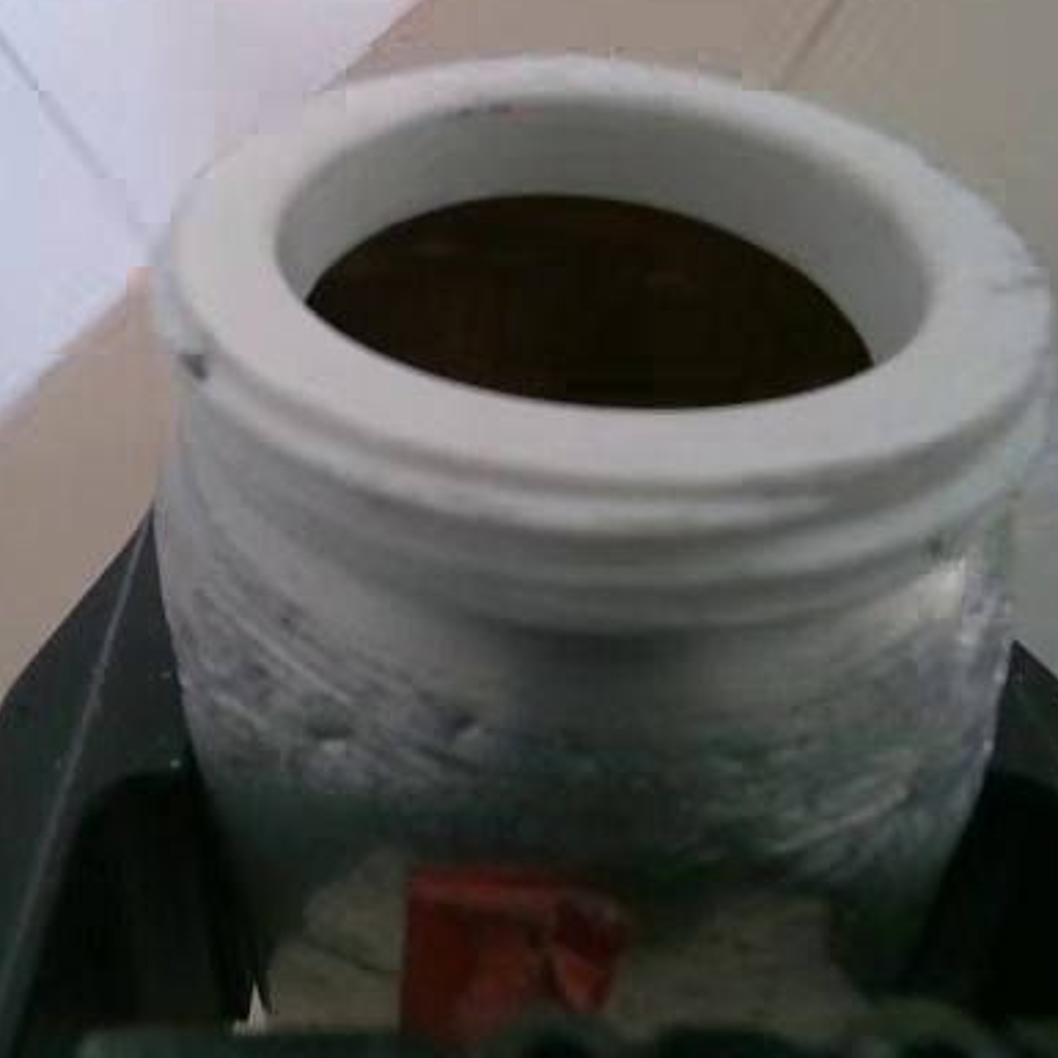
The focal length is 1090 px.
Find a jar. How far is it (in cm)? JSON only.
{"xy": [669, 658], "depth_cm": 5.0}
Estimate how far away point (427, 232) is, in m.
0.07
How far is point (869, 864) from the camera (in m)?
0.06
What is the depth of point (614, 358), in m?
0.07
